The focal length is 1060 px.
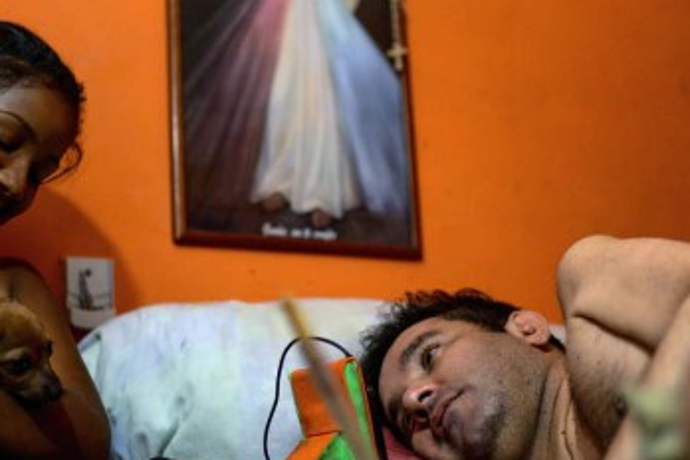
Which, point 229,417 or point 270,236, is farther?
point 270,236

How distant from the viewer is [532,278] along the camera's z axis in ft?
7.88

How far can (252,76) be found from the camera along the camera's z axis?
2.15 meters

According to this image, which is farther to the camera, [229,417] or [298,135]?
[298,135]

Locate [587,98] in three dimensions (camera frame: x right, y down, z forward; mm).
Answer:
(603, -328, 2621)

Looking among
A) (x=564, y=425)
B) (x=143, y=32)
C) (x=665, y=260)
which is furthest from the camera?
(x=143, y=32)

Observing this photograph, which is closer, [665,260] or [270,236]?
[665,260]

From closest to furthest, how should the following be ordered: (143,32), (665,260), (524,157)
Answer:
(665,260) → (143,32) → (524,157)

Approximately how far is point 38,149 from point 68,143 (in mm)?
64

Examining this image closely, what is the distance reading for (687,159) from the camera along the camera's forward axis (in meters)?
2.71

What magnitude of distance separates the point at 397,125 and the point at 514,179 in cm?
34

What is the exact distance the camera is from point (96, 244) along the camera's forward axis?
1.96 metres

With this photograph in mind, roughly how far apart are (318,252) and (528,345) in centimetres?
61

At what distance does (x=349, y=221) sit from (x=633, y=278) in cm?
100

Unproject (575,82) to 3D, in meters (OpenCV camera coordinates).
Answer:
(0.57, -0.37, 2.62)

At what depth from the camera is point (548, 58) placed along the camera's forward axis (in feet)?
8.50

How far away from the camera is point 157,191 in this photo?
203 centimetres

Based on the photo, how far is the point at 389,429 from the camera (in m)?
1.73

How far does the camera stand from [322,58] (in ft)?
7.33

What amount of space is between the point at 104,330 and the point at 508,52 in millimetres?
1260

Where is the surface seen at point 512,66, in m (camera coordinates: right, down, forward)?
(0.40, -0.39, 2.53)

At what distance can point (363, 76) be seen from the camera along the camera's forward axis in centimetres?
227

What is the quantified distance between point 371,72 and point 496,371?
901mm
